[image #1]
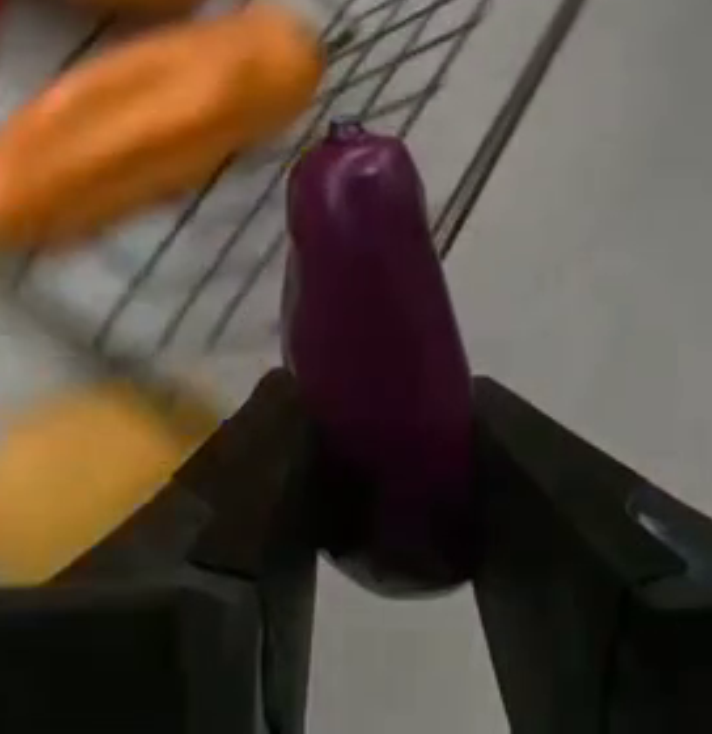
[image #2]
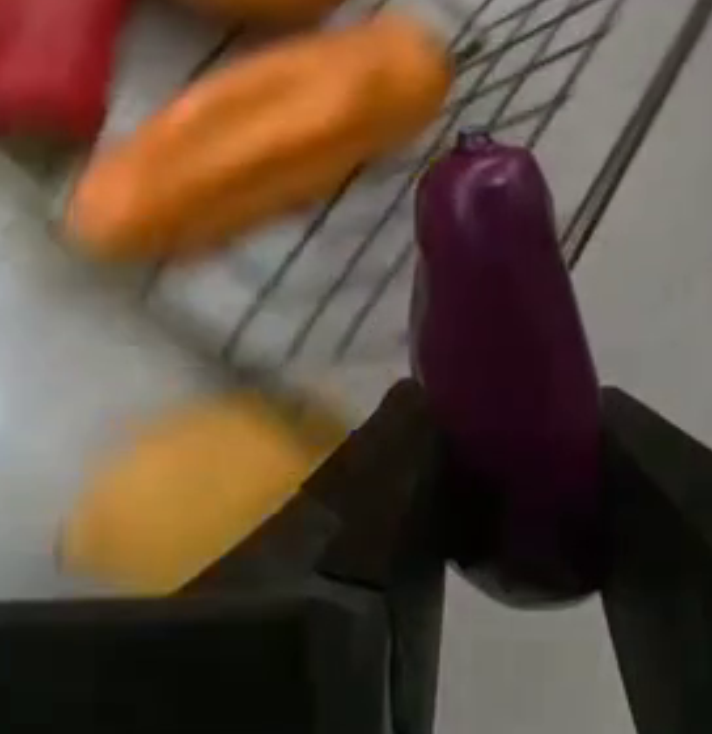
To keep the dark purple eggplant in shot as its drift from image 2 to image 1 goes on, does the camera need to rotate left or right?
left
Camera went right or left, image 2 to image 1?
right
